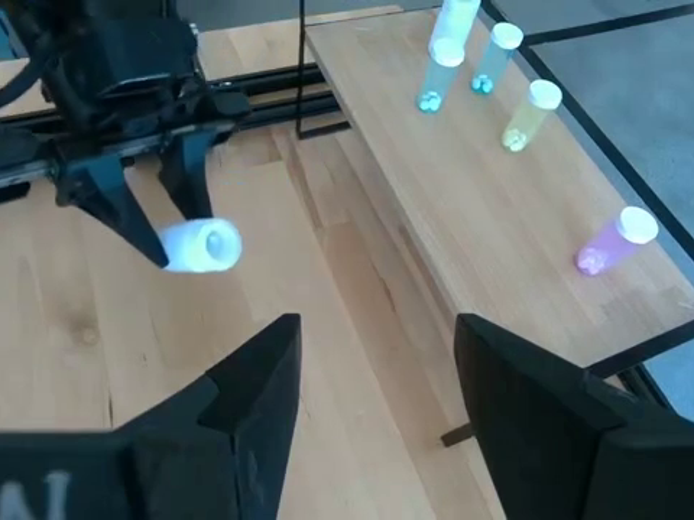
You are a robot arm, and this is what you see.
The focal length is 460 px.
<question>Rotate this image 180 degrees: would the bottle at (542, 101) then appear lower than the ribbed white cap at (636, 224)?
A. yes B. no</question>
<answer>A.</answer>
<question>If y increases upward from the bottom of the image, is the y of the bottle at (542, 101) minus the y of the ribbed white cap at (636, 224) negative or positive?
A. negative B. positive</question>
<answer>B.</answer>
